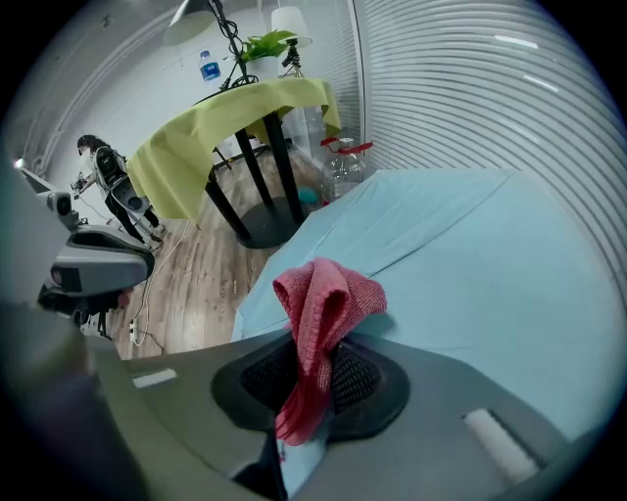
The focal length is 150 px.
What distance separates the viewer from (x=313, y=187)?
1.323 meters

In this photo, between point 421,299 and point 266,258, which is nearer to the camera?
point 421,299

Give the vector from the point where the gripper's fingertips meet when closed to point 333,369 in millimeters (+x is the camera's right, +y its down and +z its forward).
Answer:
(20, 24, -25)

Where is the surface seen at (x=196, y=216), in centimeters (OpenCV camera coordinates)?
(-38.4, -11.5, 40.4)

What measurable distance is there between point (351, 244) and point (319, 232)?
0.097m

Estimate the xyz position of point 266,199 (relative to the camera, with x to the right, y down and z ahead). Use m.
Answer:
(-0.398, -0.450, 1.189)

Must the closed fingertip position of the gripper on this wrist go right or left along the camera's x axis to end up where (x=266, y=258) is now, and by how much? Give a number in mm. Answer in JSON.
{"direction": "left", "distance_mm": 283}

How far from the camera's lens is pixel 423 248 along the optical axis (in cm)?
11.9

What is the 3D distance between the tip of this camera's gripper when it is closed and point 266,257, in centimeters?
84.2

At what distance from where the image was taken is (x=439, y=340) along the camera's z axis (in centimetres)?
7.4

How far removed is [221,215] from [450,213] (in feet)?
5.160

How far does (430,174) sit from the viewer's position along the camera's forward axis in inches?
6.77

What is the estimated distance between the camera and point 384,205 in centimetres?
18.7

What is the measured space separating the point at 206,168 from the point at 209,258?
869mm

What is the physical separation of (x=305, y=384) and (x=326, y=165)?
30.51 inches

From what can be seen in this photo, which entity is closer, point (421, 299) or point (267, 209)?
point (421, 299)

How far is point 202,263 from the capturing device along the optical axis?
0.957 m

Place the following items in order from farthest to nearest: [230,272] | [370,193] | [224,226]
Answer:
[224,226]
[230,272]
[370,193]

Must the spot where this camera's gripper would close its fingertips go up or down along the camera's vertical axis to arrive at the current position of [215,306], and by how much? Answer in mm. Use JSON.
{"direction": "down", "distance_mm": 271}

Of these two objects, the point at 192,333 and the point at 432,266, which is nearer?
the point at 432,266

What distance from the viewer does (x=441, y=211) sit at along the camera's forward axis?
0.125 m

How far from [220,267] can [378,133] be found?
118.5 cm

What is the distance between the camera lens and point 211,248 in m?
1.034

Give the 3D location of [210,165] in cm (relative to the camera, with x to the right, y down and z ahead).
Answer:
(-26.8, -22.3, 30.5)

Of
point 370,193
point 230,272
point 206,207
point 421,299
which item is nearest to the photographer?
point 421,299

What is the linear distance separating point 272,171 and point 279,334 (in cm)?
199.1

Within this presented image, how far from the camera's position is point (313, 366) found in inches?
3.00
